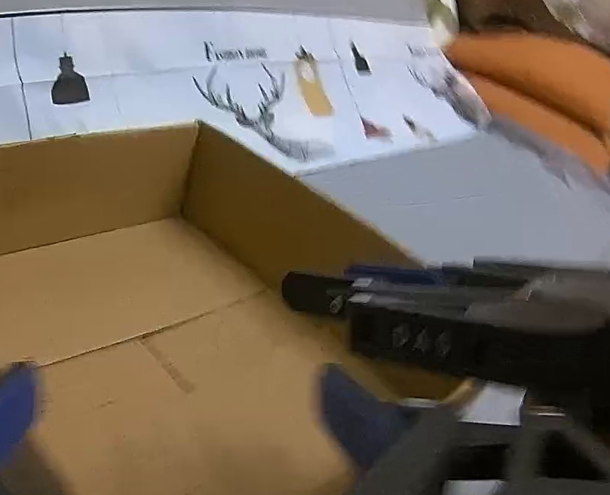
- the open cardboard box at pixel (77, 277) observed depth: 43.3cm.
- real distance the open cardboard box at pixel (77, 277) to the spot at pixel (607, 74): 141.5cm.
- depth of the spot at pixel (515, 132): 121.4cm.
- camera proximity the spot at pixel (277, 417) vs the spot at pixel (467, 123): The spot at pixel (277, 417).
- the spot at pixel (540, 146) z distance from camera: 118.4cm.
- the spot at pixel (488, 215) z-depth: 85.2cm.
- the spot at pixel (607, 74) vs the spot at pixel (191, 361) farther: The spot at pixel (607, 74).
